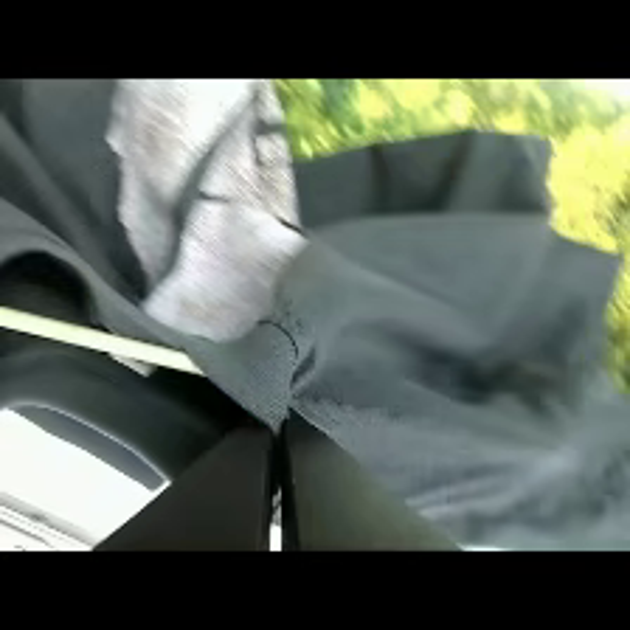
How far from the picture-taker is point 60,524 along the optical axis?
0.428 m

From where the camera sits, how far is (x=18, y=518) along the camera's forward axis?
1.388 feet

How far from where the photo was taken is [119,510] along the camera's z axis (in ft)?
1.388

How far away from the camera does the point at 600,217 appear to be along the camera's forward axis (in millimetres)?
369

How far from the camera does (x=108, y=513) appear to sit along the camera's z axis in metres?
0.425

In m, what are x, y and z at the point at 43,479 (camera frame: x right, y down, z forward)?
(-0.150, 0.085, 0.420)

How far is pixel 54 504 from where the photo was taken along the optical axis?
0.424 m

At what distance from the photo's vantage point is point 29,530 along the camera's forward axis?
42.3cm

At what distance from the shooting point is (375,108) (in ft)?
1.153

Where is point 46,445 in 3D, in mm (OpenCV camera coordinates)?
(-146, 62, 413)

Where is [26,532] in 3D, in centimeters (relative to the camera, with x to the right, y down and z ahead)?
(-16.2, 12.1, 42.3)

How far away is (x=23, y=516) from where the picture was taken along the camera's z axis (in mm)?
424
